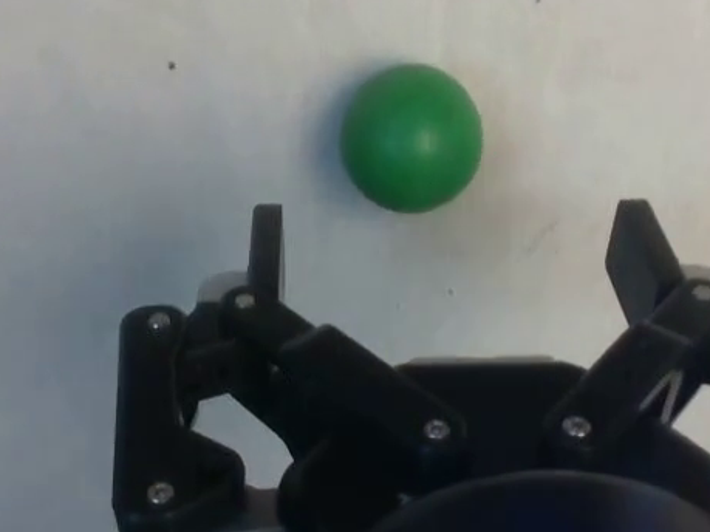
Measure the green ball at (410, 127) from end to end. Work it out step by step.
True span ~ 4.3 cm
Edges: (410, 64), (410, 212)
Span in the image = 212 - 64 = 148 px
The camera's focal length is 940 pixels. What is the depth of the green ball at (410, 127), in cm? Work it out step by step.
Distance = focal length * true span / span in the image = 940 * 4.3 / 148 = 27.3 cm
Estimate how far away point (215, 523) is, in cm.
14.8
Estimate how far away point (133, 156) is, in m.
0.31
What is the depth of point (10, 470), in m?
0.40
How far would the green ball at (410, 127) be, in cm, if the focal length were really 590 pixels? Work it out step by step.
Distance = focal length * true span / span in the image = 590 * 4.3 / 148 = 17.1 cm
